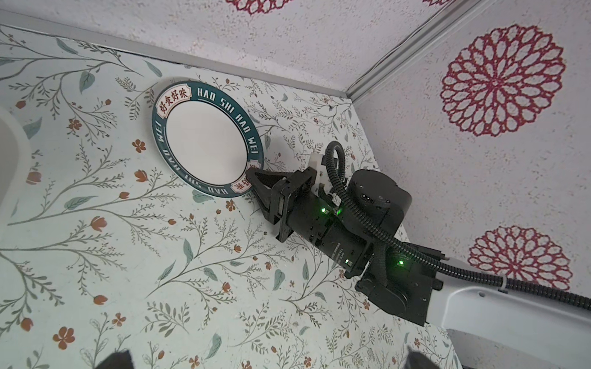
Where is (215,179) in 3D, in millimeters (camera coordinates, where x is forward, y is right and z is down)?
(403, -117, -6)

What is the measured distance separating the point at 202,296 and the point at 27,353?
0.537 feet

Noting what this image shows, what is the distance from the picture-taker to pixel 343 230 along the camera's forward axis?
35.8 cm

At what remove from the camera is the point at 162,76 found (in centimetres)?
41.8

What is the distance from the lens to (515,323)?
289 mm

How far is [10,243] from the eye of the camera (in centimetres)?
22.8

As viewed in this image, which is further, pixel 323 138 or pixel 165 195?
pixel 323 138

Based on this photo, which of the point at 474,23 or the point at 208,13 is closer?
the point at 208,13

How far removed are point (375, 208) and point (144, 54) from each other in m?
0.388

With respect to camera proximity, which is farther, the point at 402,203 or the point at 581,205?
the point at 581,205

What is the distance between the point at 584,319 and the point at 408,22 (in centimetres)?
62.8

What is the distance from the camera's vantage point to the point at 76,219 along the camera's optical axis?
0.891ft

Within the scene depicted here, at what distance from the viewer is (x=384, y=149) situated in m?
0.846

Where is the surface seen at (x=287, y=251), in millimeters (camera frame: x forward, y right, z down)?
(450, -16, 101)

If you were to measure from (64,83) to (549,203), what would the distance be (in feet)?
2.813

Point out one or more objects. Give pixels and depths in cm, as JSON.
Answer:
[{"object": "teal-rimmed plate", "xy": [206, 140], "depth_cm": 41.9}]

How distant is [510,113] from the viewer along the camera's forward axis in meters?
0.667

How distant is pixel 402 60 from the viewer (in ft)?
2.561
